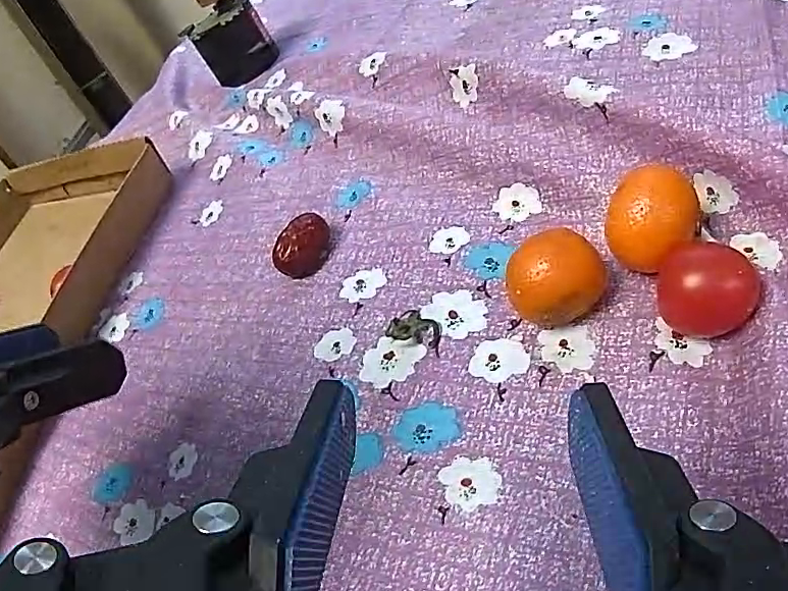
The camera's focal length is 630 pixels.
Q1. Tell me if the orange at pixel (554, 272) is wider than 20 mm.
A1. Yes

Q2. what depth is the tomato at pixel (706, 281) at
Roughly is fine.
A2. ~174 mm

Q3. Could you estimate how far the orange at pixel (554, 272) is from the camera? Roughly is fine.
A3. ~195 mm

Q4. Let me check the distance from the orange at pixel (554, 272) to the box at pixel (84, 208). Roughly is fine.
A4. ~381 mm

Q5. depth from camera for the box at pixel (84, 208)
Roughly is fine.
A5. ~414 mm

